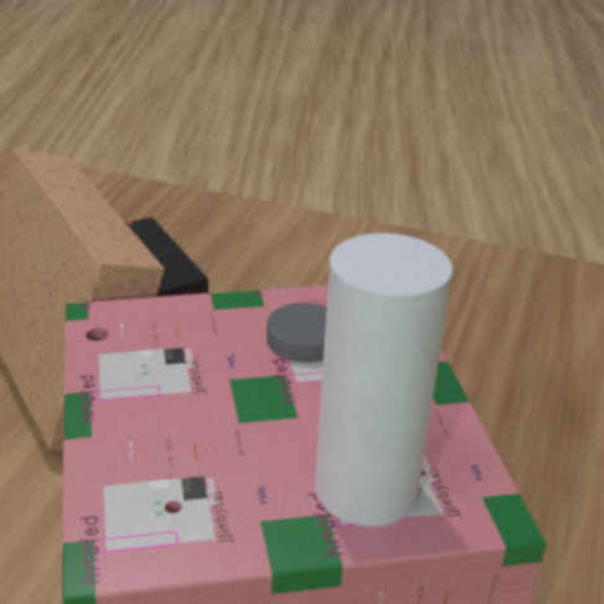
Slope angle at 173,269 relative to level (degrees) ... 0°
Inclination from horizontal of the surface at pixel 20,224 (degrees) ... 71°
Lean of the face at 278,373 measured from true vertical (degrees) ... 90°
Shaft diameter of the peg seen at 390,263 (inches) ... 1.0 in
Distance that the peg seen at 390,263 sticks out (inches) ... 2.6 in
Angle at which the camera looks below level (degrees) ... 33°
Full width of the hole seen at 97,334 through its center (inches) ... 0.3 in
